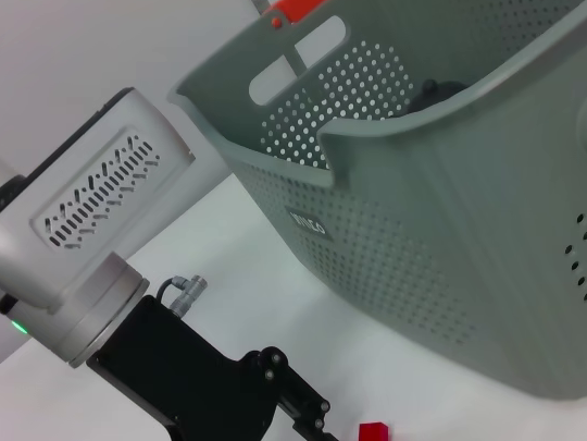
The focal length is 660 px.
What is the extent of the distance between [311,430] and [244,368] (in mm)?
62

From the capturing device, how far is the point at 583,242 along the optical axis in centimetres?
29.3

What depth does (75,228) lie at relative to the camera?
288 mm

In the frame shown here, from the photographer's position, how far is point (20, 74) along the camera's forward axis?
75.7 cm

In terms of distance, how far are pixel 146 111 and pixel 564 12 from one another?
33.6 centimetres

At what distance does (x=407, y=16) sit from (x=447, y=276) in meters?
0.37

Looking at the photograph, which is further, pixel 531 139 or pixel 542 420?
pixel 542 420

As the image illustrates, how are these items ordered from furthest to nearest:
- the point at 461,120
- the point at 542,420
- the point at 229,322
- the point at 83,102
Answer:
the point at 83,102, the point at 229,322, the point at 542,420, the point at 461,120

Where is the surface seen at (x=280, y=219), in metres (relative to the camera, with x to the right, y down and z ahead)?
(-0.010, -0.001, 0.502)

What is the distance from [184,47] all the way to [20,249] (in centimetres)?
59.2

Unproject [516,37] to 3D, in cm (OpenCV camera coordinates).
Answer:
(18.0, -14.7, 53.3)

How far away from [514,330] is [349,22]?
1.243ft

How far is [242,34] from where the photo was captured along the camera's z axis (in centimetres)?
56.5

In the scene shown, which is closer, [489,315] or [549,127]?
[549,127]

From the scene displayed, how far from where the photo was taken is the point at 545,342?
1.037ft

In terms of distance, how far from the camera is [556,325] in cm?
31.0

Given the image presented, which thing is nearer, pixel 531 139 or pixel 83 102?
pixel 531 139

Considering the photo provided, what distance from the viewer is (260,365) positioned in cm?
34.2

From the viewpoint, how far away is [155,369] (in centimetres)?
31.5

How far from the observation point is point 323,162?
2.012 ft

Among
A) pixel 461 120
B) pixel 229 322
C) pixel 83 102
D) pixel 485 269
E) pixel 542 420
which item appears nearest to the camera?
pixel 461 120

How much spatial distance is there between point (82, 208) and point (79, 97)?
1.788 ft

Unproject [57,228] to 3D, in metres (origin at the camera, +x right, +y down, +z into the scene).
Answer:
(-0.101, 0.003, 0.285)
